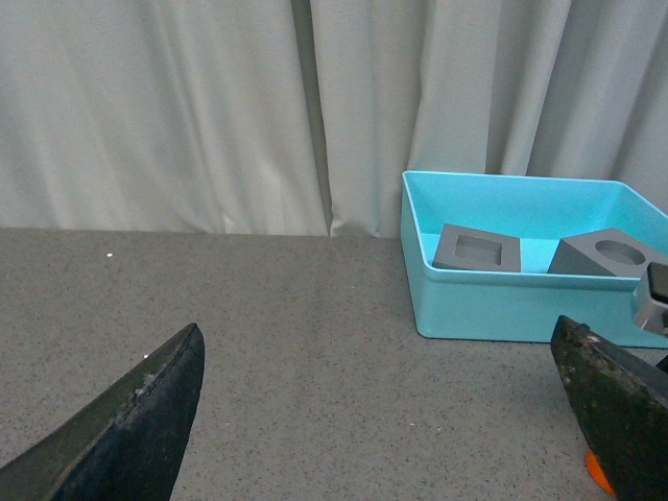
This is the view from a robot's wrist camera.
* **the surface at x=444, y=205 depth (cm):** 62
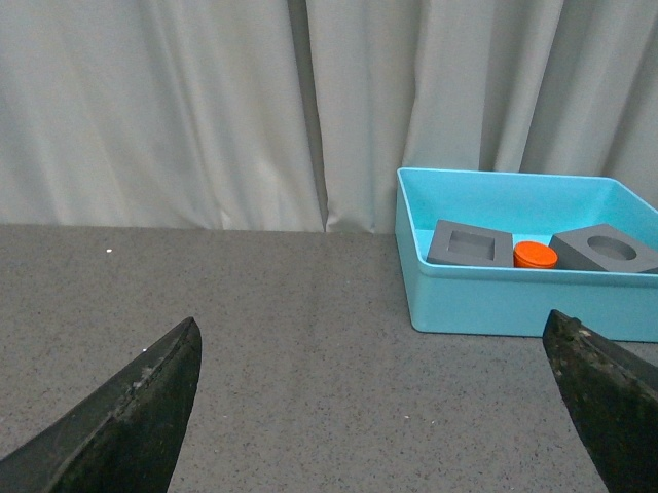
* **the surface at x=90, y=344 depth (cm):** 44
